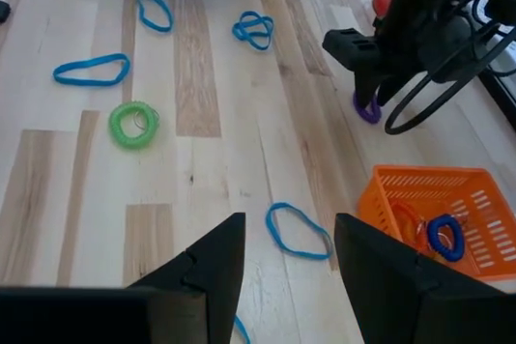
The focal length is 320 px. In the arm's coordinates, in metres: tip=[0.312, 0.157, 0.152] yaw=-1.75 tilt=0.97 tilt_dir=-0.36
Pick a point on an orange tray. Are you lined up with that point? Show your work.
Orange tray: at (493, 218)
Going straight down, the gripper lands at: (218, 311)
Error right in the image ≈ 0.278 m
Error up in the image ≈ 0.098 m
Image right, in the arm's axes = (cos(yaw), sin(yaw)) = (cos(-1.75), sin(-1.75)) = (-0.178, -0.984)
Image up, in the arm's axes = (-sin(yaw), cos(yaw)) = (0.984, -0.178)
Move = error right × image right + error up × image up = 0.278 × (-0.178, -0.984) + 0.098 × (0.984, -0.178) = (0.047, -0.291) m
New position = tip + move = (0.312, 0.157) + (0.047, -0.291) = (0.359, -0.134) m
Distance to move = √(0.047² + (-0.291)²) = 0.295 m
Lined up (within 0.02 m)? 0.295 ≥ 0.02, so no
